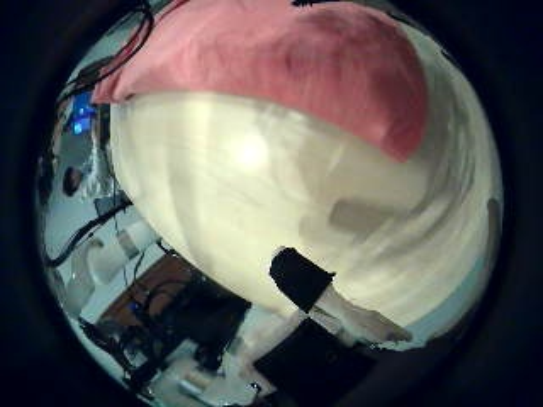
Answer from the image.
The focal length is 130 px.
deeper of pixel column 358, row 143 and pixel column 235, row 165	Pixel column 235, row 165
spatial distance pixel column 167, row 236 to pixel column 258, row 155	12.5 in
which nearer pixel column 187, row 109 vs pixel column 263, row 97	Pixel column 263, row 97
